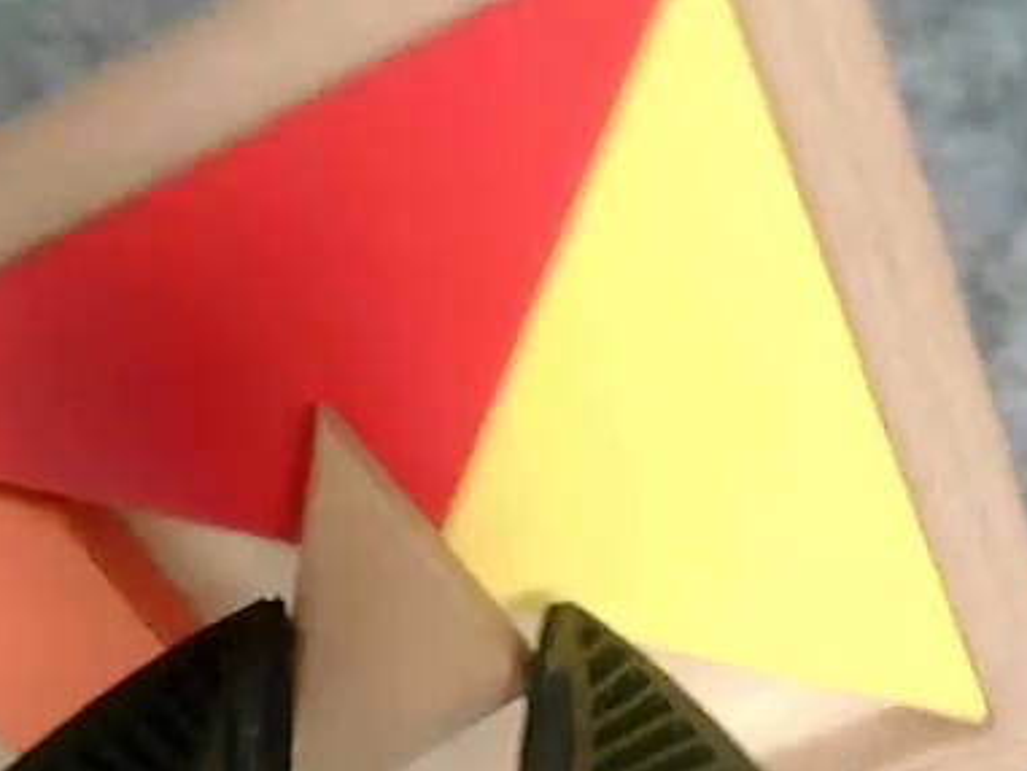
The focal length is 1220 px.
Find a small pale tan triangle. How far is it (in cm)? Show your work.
Location: (373, 597)
Edges: (297, 626), (524, 655)
Apparent size = √((524 - 297)² + (655 - 626)²) = 229 px
Actual size ≈ 2.4 cm
Distance from the camera = focal length × actual size / apparent size = 1220 × 2.4 / 229 = 12.8 cm
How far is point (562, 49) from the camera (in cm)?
11.4
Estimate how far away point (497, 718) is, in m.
0.17
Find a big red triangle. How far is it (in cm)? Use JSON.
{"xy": [289, 262], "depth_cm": 12.5}
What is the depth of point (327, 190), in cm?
12.0
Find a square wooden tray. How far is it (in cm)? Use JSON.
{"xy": [866, 208], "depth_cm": 12.9}
